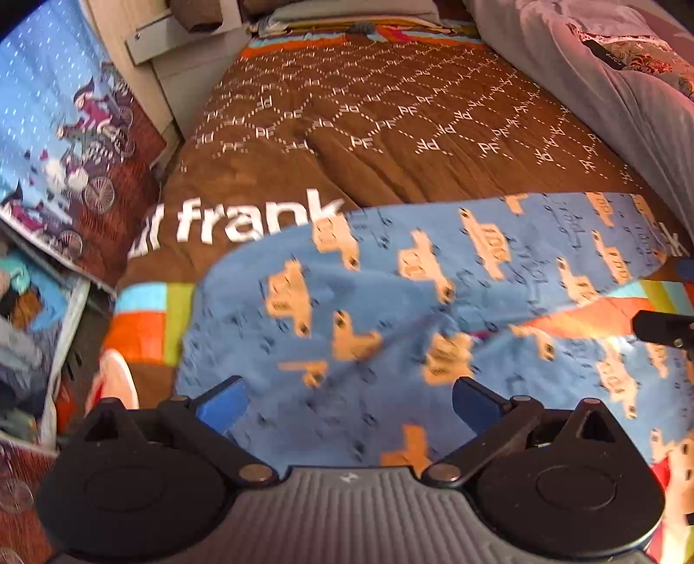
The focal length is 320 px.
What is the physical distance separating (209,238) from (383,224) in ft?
0.654

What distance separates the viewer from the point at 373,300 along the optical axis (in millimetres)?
302

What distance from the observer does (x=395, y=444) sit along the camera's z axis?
0.785 ft

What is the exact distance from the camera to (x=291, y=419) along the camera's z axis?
242mm

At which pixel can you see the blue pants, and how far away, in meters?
(390,303), 0.299 meters

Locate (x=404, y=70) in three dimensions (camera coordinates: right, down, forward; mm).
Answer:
(121, -523, 588)

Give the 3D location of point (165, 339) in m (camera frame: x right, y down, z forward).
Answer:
(-0.186, 0.038, 0.285)

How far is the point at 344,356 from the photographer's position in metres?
0.276

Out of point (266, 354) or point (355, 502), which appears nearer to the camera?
point (355, 502)

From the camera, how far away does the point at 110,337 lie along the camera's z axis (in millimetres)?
287

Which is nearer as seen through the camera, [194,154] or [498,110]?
[194,154]

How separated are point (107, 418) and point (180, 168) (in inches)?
17.81

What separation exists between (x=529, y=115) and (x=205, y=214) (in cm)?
60.4

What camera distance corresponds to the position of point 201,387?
25.0 centimetres

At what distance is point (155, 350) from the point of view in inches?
10.92

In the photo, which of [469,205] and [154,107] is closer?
[469,205]

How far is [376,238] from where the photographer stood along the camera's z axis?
0.339 meters

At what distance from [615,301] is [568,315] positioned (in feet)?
0.288
